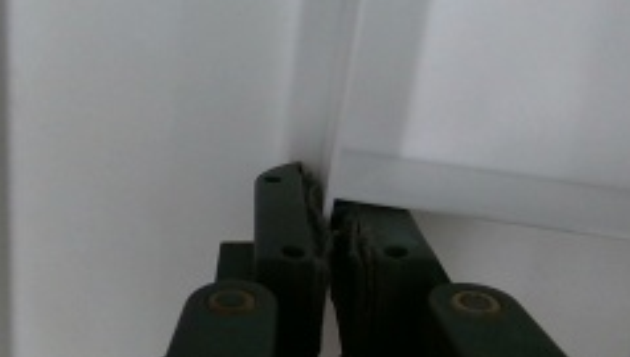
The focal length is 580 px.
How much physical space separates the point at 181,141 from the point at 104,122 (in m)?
0.02

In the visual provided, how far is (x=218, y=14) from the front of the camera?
0.490 feet

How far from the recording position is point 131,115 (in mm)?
161

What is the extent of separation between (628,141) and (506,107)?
3.2 centimetres

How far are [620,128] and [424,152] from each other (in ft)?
0.16

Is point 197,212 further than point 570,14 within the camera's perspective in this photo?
Yes

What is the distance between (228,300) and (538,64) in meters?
0.11

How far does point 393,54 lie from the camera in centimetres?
14.8

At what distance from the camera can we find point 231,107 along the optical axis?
0.522 ft

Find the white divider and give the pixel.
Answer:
[559,210]

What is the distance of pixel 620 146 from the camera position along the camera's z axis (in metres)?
0.15

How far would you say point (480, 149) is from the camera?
15.6 cm

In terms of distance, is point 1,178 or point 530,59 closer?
point 530,59

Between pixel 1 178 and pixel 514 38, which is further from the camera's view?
pixel 1 178

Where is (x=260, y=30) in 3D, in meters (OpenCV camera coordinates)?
(-0.014, -0.038, 0.149)

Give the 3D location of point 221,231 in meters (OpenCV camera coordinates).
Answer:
(-0.028, 0.016, 0.169)

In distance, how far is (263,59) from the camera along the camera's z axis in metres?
0.15

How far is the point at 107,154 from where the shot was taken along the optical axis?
0.16 meters
